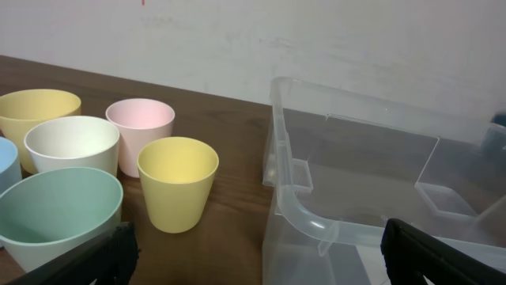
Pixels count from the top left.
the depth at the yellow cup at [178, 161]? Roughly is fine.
Approximately 0.29 metres
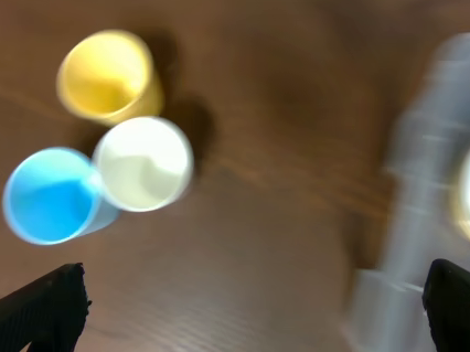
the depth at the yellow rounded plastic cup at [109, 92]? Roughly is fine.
Approximately 0.38 metres
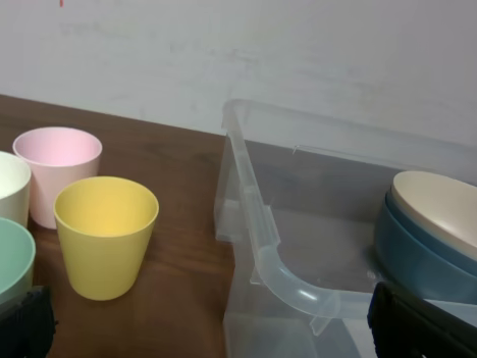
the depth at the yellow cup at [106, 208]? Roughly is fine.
Approximately 0.29 metres
